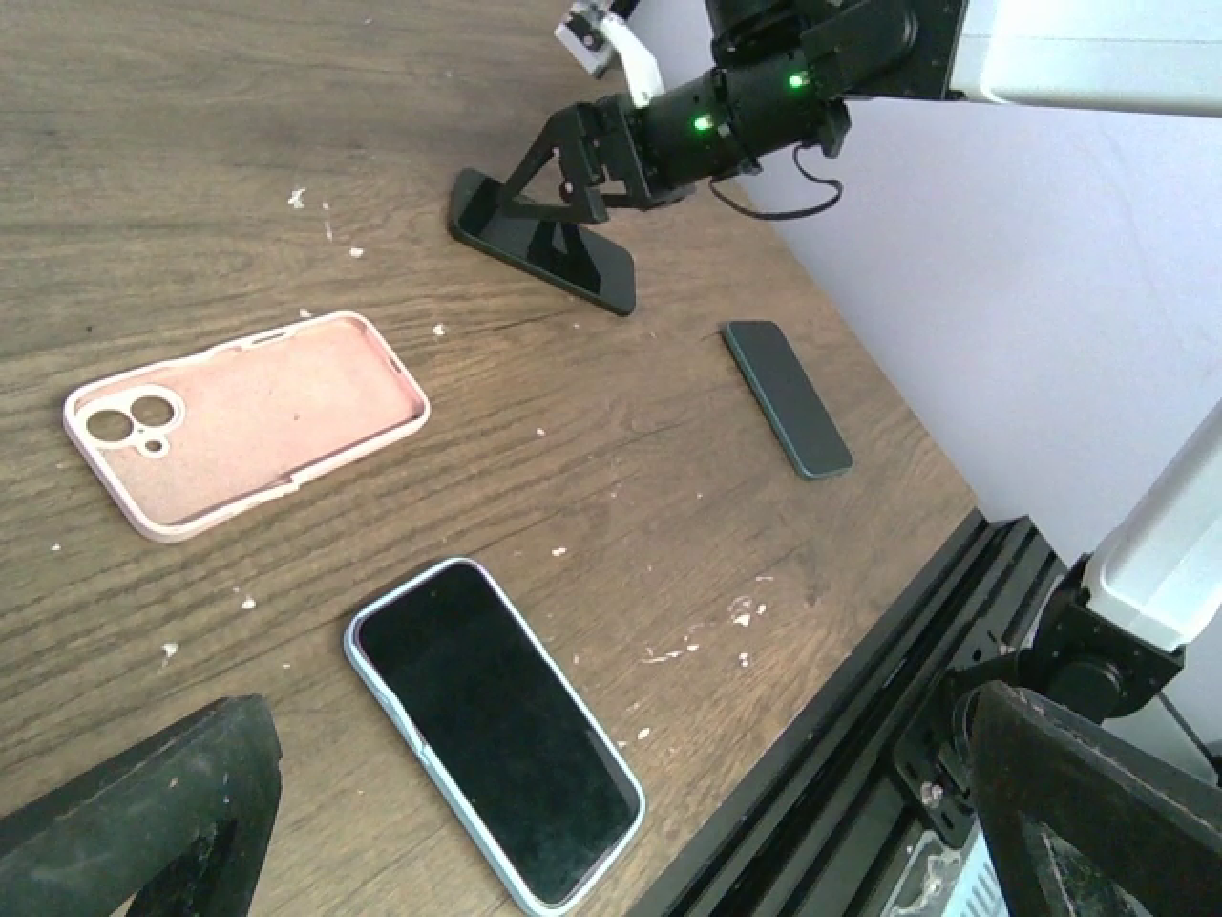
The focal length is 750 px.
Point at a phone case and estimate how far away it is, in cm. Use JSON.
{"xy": [201, 438], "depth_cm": 33.1}
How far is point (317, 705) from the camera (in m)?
0.303
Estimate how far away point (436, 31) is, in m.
0.617
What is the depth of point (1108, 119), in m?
0.624
